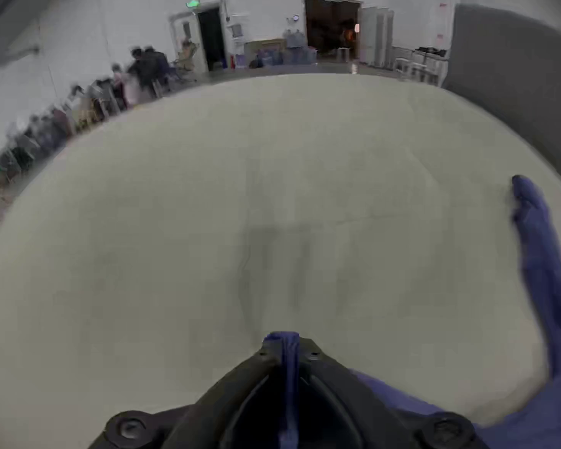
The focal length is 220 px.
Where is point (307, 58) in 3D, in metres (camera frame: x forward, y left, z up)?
(4.443, -0.619, 4.182)

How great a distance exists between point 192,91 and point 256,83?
0.26 m

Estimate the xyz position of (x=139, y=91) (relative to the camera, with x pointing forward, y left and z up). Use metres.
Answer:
(3.079, 2.638, 2.563)

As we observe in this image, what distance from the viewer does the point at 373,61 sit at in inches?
176.95

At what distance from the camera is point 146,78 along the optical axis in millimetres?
2989

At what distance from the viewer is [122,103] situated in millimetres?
3507

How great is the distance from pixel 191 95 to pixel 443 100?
90.7 centimetres

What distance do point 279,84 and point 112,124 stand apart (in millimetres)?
658

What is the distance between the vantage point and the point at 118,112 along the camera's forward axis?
3523mm

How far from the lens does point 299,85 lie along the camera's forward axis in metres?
0.59

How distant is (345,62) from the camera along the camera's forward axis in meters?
5.07

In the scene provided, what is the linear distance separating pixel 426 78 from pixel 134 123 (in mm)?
5949

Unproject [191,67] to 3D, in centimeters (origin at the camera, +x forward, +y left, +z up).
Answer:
(397.4, 206.4, 368.1)

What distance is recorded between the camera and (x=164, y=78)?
3.46 metres

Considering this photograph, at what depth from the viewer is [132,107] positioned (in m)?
3.27

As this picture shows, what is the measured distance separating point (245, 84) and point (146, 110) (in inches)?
14.92

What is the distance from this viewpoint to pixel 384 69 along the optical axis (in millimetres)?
4415
